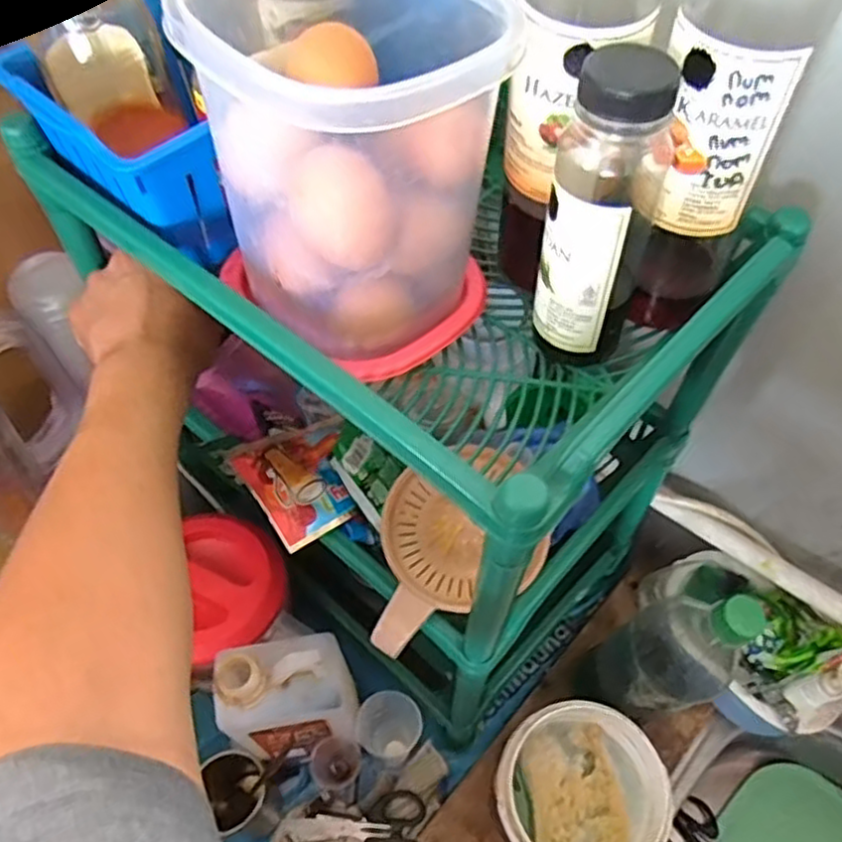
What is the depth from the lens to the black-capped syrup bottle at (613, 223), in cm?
34.7
